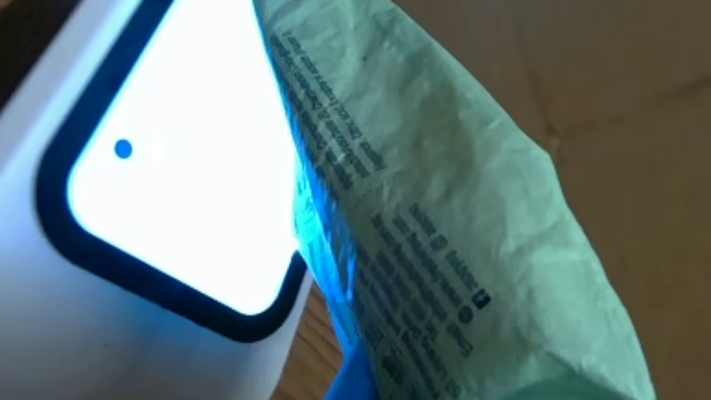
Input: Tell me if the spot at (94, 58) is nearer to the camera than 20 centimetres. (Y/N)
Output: Y.
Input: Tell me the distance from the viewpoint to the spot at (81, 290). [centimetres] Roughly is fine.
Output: Maybe 11 centimetres.
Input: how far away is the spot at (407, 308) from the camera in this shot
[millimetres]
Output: Approximately 76 millimetres.
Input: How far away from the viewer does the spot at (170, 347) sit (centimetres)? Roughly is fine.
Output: 13 centimetres or so.
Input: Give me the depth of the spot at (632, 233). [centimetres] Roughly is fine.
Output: 25 centimetres or so.
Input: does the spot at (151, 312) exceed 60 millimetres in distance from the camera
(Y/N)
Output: Y.
